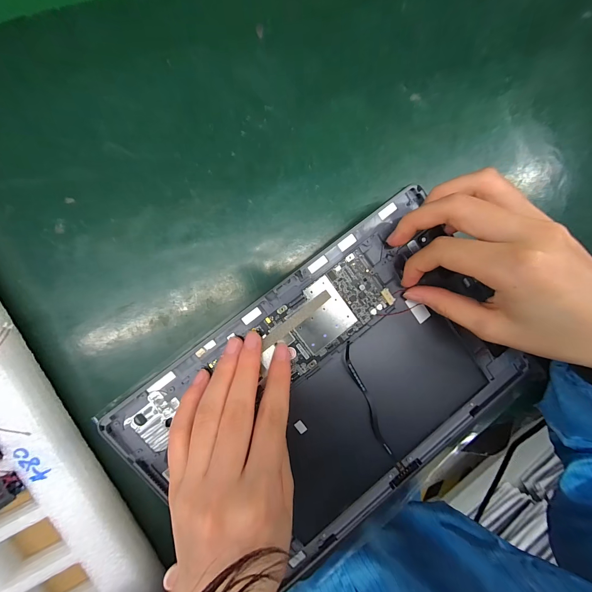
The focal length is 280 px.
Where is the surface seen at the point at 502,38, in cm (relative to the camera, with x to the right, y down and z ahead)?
(16.6, -20.7, 22.3)

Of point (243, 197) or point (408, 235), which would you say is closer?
point (408, 235)

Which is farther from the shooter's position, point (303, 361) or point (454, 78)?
point (454, 78)

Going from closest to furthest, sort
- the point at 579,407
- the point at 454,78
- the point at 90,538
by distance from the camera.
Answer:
the point at 90,538, the point at 579,407, the point at 454,78

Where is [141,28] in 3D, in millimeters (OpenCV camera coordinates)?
(-103, -178, 184)

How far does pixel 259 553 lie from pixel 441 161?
27.3cm

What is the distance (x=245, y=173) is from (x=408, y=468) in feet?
0.80

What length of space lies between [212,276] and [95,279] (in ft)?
0.26

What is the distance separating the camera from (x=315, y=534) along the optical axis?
0.632 feet

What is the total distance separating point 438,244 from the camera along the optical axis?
0.16 m

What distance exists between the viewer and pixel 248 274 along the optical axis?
8.00 inches

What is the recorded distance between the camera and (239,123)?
19.8 centimetres

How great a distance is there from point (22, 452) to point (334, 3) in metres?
0.36

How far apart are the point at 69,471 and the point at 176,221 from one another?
170 mm

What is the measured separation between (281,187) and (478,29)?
0.674 ft

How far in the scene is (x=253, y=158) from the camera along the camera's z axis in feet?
0.66

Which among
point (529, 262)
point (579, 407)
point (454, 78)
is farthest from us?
point (454, 78)

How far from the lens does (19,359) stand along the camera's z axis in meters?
0.17

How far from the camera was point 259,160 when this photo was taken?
20.2 centimetres

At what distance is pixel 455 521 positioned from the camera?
0.705 ft

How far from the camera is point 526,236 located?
5.22 inches

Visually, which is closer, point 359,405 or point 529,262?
point 529,262

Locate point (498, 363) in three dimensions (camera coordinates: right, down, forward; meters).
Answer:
(0.152, 0.050, 0.207)
